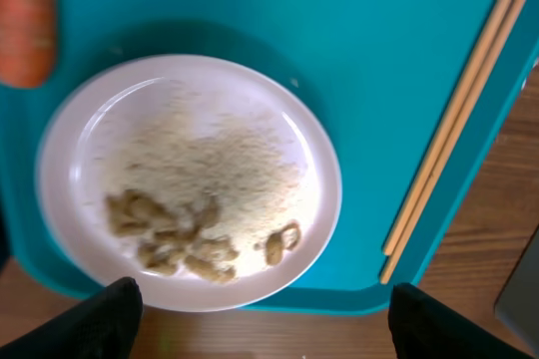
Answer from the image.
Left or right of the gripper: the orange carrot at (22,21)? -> left
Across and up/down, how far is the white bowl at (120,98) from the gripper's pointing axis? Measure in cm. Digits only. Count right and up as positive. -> -8.4, +3.2
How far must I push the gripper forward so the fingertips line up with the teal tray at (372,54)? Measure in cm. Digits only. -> 13.3
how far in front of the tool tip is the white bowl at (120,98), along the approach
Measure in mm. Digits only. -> 119
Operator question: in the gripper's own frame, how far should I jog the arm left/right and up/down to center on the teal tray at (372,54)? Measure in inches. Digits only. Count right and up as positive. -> +2.5, +2.2
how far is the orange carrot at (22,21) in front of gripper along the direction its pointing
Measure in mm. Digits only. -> 94
